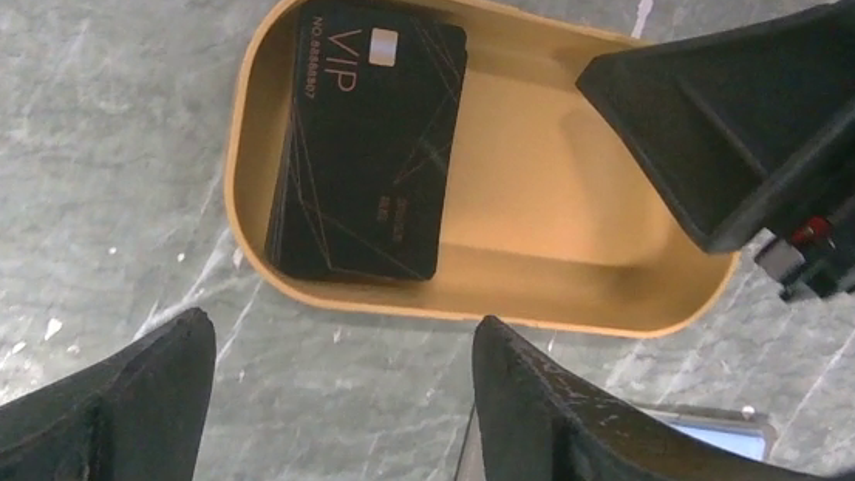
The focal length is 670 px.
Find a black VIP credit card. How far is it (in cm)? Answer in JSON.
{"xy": [382, 57], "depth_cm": 21.4}
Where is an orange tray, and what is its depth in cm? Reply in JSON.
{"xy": [569, 255], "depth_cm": 27.3}
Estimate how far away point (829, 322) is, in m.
0.323
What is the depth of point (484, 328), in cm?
13.8
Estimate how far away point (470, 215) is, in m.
0.259
